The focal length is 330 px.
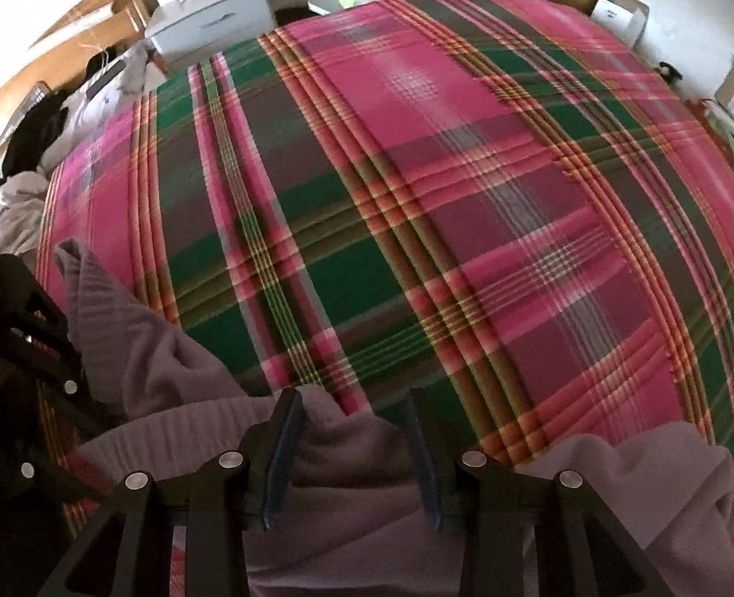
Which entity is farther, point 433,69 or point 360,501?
point 433,69

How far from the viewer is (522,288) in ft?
0.494

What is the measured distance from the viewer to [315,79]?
0.208 meters

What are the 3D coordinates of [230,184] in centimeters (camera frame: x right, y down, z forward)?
(-8.4, -7.2, 18.4)

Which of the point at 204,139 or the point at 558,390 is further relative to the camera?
the point at 204,139

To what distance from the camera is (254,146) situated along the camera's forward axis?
0.191 meters

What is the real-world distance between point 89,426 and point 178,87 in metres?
0.306

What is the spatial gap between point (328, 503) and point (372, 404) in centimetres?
5.1

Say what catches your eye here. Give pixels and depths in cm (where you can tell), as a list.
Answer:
- sweater (358, 531): 9.6 cm
- bed cover (464, 213): 16.4 cm
- white nightstand (210, 18)

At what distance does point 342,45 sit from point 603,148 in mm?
227

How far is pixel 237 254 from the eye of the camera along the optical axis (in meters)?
0.168

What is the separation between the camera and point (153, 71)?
28.07 inches

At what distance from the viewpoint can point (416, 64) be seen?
0.206 m

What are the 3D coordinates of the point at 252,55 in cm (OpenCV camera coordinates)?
(-10.5, -23.2, 23.2)

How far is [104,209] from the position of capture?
0.195 metres

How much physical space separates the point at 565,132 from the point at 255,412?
25.4 cm

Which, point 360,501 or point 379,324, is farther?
point 379,324

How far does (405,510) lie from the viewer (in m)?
0.101
